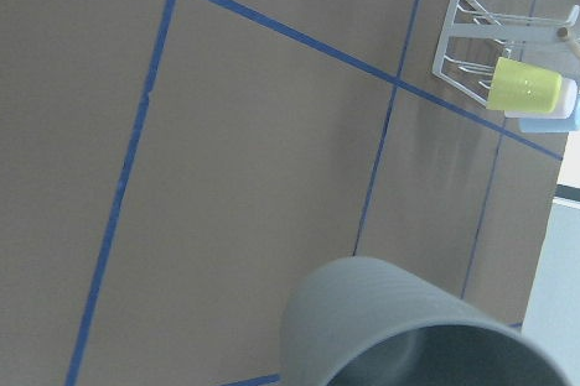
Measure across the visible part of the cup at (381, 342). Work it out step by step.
True size ≈ 7.9 cm
Endpoints: (280, 342), (528, 342)
Size in the image = 528 - 280 = 248 px
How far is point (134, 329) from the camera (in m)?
0.531
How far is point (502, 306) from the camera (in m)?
1.226
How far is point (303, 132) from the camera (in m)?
0.658
